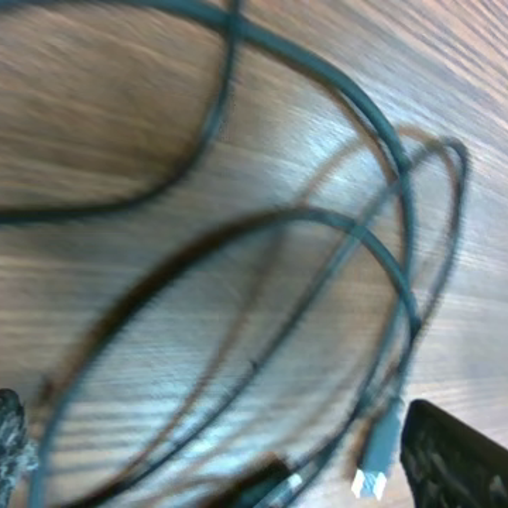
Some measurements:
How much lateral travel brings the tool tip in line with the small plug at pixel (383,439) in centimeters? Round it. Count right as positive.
+8

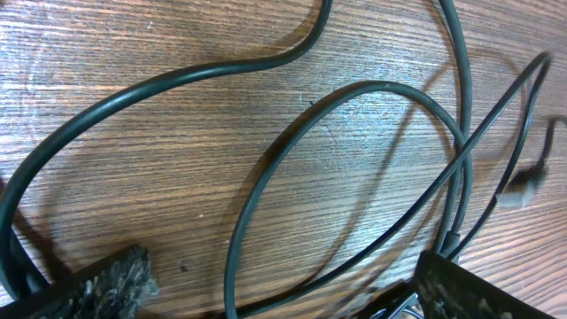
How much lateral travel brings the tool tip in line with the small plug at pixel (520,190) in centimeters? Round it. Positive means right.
+16

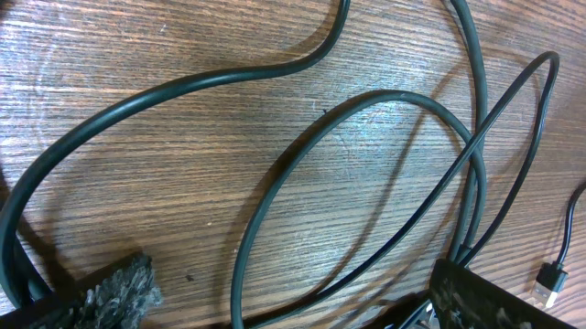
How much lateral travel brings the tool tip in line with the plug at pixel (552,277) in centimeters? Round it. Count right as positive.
+19

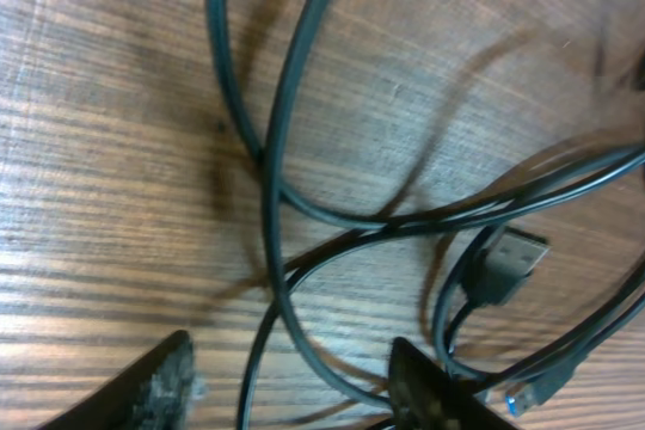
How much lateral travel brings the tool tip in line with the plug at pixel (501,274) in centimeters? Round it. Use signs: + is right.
+8

